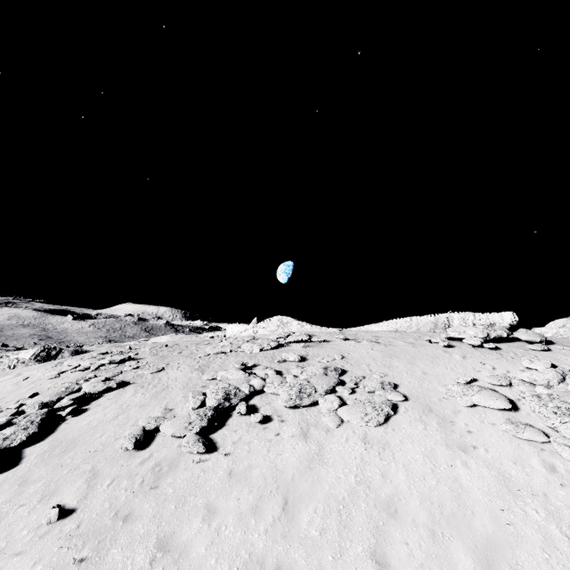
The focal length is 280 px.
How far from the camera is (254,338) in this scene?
2369 centimetres

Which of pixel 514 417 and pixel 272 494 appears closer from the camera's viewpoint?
pixel 272 494

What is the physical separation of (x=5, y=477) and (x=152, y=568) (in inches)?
258

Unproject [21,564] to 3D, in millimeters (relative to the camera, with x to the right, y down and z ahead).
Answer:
(-5862, 6219, 6348)

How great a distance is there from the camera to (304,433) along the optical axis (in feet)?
32.4

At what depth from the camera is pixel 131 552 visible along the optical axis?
21.1ft

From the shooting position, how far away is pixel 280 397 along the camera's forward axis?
11422 mm

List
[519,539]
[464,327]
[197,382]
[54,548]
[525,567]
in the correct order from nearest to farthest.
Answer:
[525,567], [519,539], [54,548], [197,382], [464,327]

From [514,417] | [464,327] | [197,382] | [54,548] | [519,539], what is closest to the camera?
[519,539]

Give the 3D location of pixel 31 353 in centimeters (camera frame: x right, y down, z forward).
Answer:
(-2453, 660, 2759)

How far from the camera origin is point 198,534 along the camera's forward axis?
22.1ft

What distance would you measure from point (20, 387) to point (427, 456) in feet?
77.2

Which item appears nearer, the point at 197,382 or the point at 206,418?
the point at 206,418

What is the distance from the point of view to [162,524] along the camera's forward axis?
277 inches

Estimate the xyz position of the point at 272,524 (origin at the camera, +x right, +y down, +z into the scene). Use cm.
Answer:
(-29, 576, 686)

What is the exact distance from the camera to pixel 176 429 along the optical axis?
33.3ft

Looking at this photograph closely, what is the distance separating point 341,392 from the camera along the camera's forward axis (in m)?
12.0

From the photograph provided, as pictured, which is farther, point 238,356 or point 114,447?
point 238,356

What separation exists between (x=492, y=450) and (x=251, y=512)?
283 inches

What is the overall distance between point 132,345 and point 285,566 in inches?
1224

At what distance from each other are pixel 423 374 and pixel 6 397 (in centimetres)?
2298

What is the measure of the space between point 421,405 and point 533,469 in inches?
136

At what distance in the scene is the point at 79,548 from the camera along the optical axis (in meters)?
6.60
